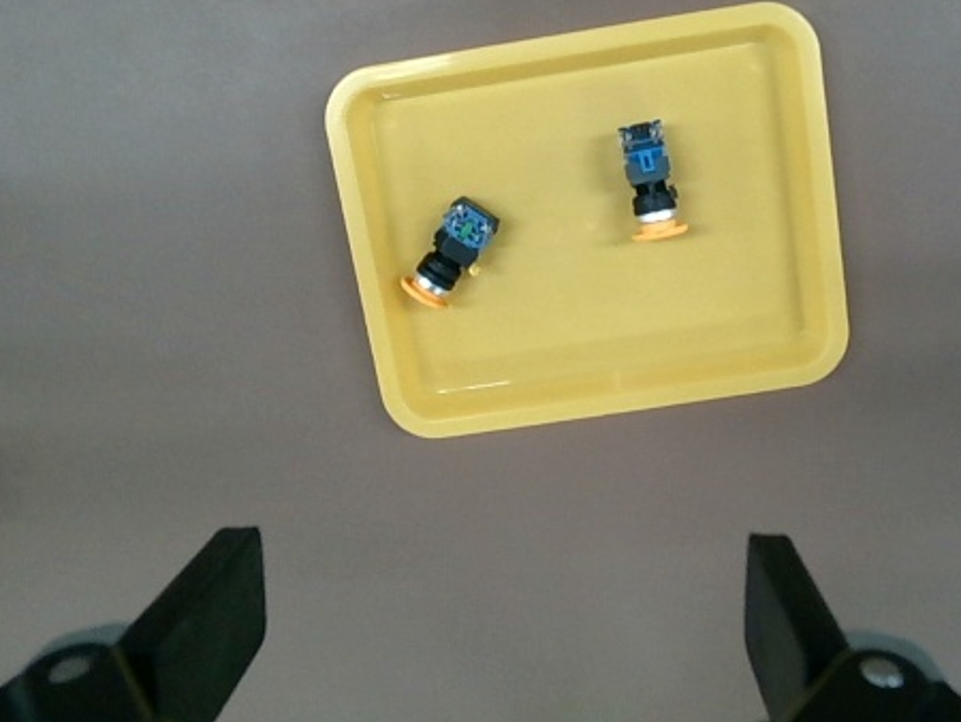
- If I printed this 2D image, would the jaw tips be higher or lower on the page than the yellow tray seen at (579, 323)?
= lower
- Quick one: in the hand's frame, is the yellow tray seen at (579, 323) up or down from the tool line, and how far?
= 4.3 cm down
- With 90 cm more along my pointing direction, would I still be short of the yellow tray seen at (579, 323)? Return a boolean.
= false
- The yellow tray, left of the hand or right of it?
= right
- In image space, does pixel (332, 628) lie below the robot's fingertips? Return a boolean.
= true
